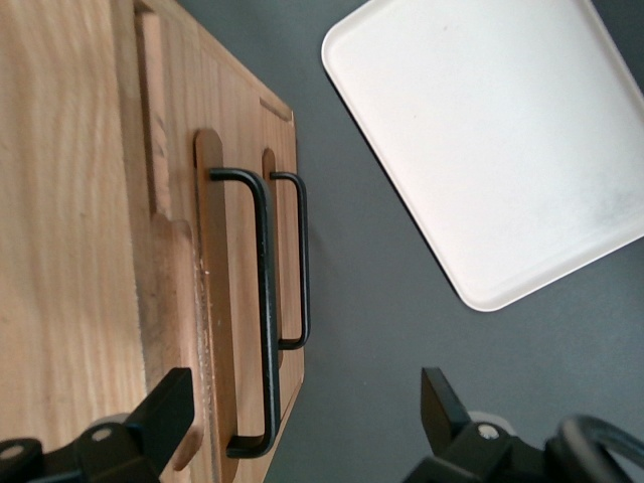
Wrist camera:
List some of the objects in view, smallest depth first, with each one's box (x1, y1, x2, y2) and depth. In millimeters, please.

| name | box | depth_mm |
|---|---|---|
| wooden cabinet | [0, 0, 302, 483] | 158 |
| white rectangular tray | [322, 0, 644, 311] | 436 |

